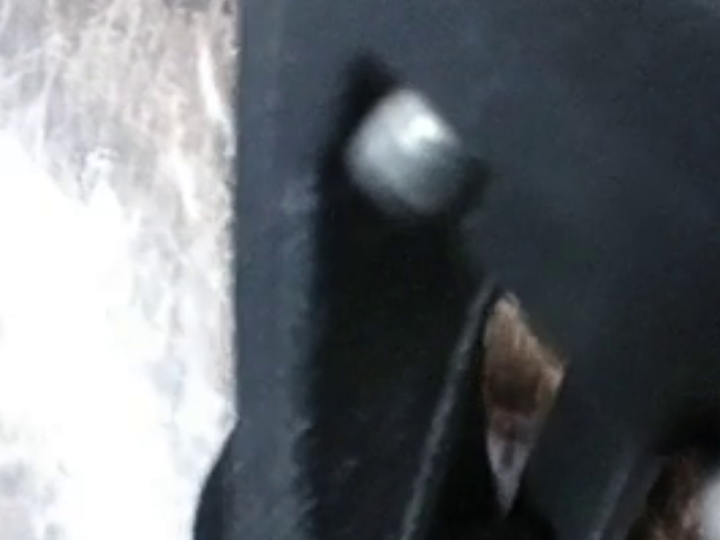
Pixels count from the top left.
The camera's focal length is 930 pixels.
range to the spot at pixel (120, 161) ... 9.2 cm
the spot at pixel (194, 288) camera distance ... 9.1 cm
depth of the spot at pixel (172, 28) ... 9.2 cm
the spot at pixel (74, 169) distance to camera ... 9.2 cm
camera depth of the spot at pixel (107, 272) ... 9.2 cm
depth of the spot at pixel (66, 294) ... 9.2 cm
